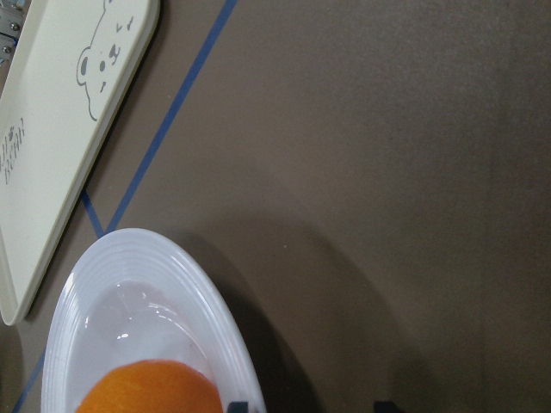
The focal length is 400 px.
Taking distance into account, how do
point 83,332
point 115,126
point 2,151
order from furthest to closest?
point 2,151
point 115,126
point 83,332

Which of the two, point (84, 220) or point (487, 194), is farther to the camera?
point (84, 220)

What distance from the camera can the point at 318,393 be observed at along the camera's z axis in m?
0.173

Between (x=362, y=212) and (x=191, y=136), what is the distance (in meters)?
0.131

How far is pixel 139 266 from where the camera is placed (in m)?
0.217

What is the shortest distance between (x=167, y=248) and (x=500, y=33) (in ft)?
0.545

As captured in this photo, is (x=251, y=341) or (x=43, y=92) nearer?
(x=251, y=341)

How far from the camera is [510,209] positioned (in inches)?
5.14

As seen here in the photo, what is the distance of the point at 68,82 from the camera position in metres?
0.386

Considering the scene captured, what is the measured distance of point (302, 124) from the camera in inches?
7.54

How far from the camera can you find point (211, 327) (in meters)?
0.171

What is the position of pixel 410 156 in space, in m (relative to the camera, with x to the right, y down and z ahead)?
(0.052, -0.019, 0.155)

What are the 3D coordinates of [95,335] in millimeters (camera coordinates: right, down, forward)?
(-115, 84, 253)

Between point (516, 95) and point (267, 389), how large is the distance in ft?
0.533

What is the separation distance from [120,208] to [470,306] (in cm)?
24.8

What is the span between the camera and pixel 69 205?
34.0 centimetres

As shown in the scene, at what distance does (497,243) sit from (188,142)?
18.3cm

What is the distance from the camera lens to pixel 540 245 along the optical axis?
4.89 inches

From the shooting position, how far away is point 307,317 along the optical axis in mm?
179

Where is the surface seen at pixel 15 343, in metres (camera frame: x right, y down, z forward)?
(-0.279, 0.149, 0.425)

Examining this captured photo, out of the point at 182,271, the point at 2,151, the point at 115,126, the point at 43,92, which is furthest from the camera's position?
the point at 2,151

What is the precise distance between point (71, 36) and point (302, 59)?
30.7cm

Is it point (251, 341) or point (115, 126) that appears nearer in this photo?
point (251, 341)
